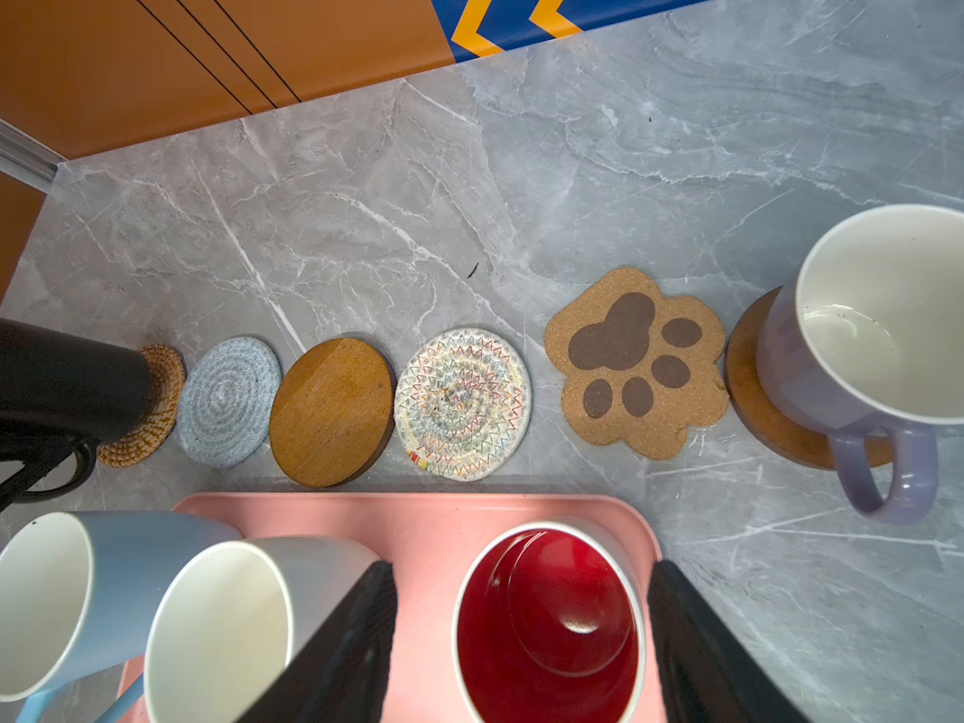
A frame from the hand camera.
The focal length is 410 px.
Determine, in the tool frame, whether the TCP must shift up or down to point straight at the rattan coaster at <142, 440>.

down

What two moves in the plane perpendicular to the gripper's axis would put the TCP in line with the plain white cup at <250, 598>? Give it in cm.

left: 15.7 cm, down: 13.7 cm

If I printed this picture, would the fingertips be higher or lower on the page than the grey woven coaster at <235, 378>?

lower

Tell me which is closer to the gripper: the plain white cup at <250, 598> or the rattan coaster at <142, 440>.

the plain white cup

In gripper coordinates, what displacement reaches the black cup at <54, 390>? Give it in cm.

left: 34.0 cm, down: 6.9 cm, forward: 19.2 cm

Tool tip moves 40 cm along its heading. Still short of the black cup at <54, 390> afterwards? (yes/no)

no

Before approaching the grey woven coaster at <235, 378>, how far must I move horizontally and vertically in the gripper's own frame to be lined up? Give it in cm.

left: 25.2 cm, down: 9.3 cm

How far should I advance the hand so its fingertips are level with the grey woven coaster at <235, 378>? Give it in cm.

around 24.8 cm

